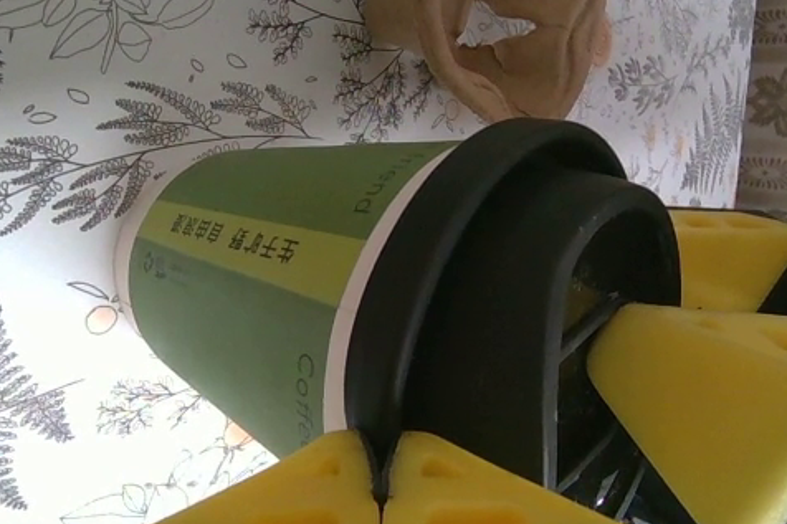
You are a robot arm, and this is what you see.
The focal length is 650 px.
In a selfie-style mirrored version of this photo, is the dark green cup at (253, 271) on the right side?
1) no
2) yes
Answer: 2
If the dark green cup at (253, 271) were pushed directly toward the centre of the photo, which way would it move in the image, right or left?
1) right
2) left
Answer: 1
